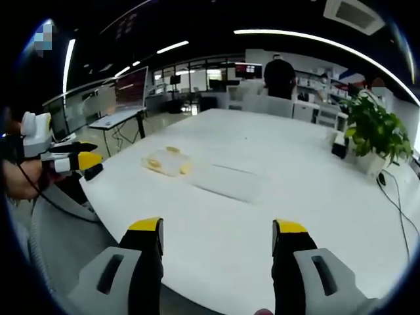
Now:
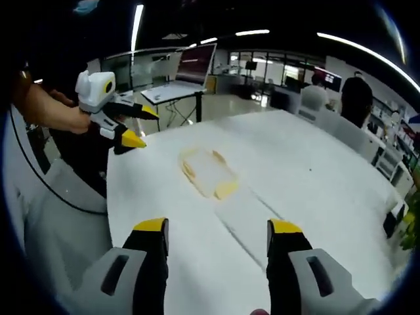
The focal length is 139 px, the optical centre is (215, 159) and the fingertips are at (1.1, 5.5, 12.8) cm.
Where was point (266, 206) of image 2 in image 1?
[223, 167]
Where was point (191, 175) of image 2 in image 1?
[158, 166]
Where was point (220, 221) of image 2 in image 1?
[192, 186]
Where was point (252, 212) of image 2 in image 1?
[215, 173]
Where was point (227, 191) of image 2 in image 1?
[188, 167]
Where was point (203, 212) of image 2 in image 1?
[177, 185]
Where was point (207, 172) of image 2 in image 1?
[168, 162]
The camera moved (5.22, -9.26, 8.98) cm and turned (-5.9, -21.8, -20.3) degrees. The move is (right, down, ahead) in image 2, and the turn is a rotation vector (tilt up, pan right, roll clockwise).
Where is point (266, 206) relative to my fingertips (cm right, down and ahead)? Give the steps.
In image 1: (223, 167)
Lens distortion: too large to triangulate
Estimated depth ≈ 29.1 cm
Right of the camera ≈ 11.6 cm
Down from the camera ≈ 10.7 cm
Offset = (right, down, depth) − fingertips = (11.6, 10.7, 29.1) − (1.1, 5.5, 12.8) = (10.5, 5.2, 16.3) cm
Between the fingers? no
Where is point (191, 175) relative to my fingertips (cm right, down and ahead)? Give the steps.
In image 1: (158, 166)
Lens distortion: small
Without the rotation = (158, 166) rotated by (5.9, 21.8, 20.3) degrees = (216, 142)
Shift in y = 142 − 175 = -33 px
Pixels from centre = 142 − 159 = -17 px
Depth = (focal length × move down − pixels from centre × move ahead) / shift = (139 × (-9.26) − (-17) × 8.98) / (-33) = (-1287.14 − (-152.66)) / (-33) = -1134.48 / (-33) = 34.4 cm
Right of the camera = (x − centre x) × depth / focal length = (191 − 215) × 34.4 / 139 = -5.9 cm
Down from the camera = (y − centre y) × depth / focal length = (175 − 159) × 34.4 / 139 = 4.0 cm
Offset = (right, down, depth) − fingertips = (-5.9, 4.0, 34.4) − (1.1, 5.5, 12.8) = (-7.0, -1.5, 21.6) cm
Between the fingers? no
